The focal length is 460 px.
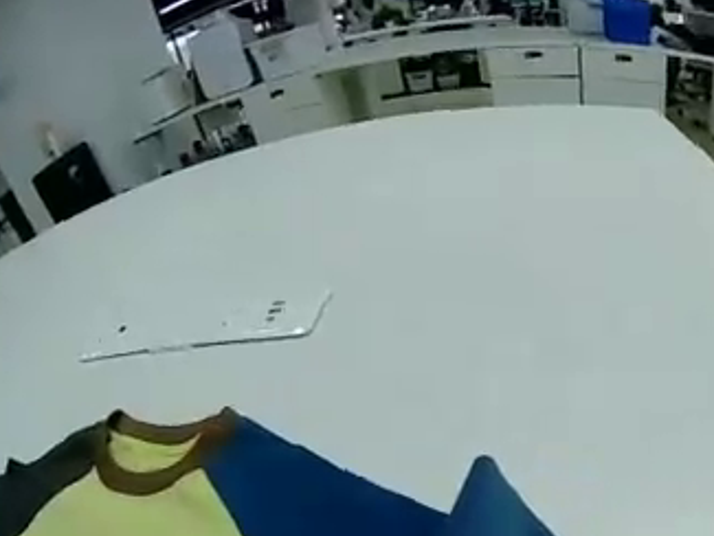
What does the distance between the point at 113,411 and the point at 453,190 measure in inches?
16.36

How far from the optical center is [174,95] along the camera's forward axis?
226.2cm

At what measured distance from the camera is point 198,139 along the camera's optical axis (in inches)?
107.87

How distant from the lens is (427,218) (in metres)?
0.47

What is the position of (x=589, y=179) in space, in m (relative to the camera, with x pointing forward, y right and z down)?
(0.487, 0.260, -0.119)

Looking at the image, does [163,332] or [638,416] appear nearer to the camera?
[638,416]

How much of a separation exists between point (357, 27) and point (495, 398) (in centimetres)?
524.5

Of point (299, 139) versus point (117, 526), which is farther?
point (299, 139)

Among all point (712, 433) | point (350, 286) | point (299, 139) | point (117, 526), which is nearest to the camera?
point (712, 433)

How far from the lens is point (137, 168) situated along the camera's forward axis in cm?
252.2

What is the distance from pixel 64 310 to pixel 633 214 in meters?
0.73

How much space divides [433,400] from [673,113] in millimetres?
4070

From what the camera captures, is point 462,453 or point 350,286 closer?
point 462,453

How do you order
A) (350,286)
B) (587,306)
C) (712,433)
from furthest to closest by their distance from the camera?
(350,286)
(587,306)
(712,433)

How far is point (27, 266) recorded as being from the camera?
0.92 meters

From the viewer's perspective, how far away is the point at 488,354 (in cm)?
29.2

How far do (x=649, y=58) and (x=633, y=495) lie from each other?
6.956ft

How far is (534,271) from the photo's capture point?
35.7 centimetres

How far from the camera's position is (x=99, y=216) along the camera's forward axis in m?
0.97

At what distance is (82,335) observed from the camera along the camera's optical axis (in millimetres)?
500

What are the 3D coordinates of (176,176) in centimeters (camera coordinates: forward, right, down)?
(97.5, -39.6, -22.4)

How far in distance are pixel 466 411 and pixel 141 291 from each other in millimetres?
435

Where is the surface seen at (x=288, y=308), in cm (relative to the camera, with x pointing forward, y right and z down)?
(39.7, -5.8, 3.4)
